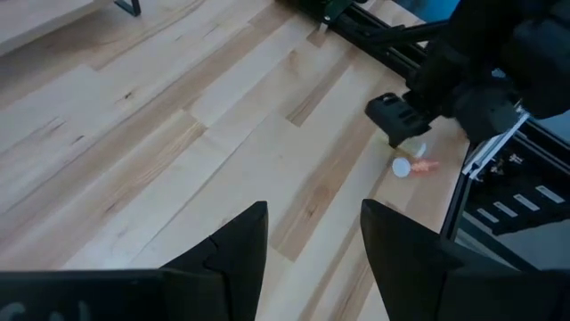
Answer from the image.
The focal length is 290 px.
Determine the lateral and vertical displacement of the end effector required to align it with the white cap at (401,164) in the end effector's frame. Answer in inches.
It's 5.8 inches right and 3.3 inches down in the gripper's frame.
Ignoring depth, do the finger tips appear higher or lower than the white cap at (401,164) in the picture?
In the picture, the finger tips appear lower than the white cap at (401,164).
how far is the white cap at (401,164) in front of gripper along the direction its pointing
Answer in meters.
About 0.284 meters, forward only.
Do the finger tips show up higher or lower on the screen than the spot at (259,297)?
In the picture, the finger tips appear higher than the spot at (259,297).
